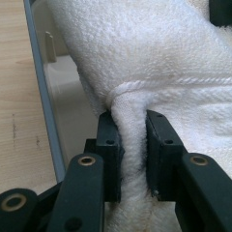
Comparing the spot at pixel (165, 167) with the grey tub at pixel (44, 110), the nearer to the camera is the spot at pixel (165, 167).
The spot at pixel (0, 44) sits 274 millimetres from the camera.
The distance between the lens and the spot at pixel (132, 79) is 97 millimetres.
The distance separating the grey tub at pixel (44, 110) and the spot at pixel (220, 82) is roughly 100 millimetres.
Of the spot at pixel (155, 201) and the spot at pixel (44, 159), the shallower in depth is the spot at pixel (155, 201).
Measured from the camera, the farther of the spot at pixel (220, 82) and the spot at pixel (143, 144) is the spot at pixel (220, 82).
